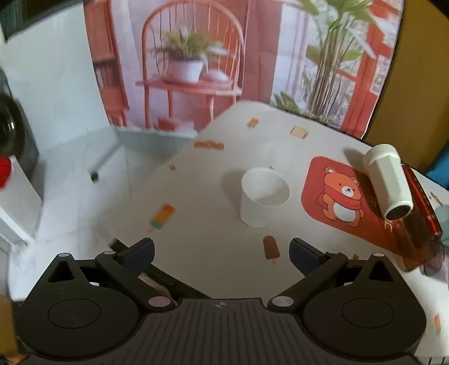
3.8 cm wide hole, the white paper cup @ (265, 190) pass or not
no
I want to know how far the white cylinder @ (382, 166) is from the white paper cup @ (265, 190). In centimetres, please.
24.6 cm
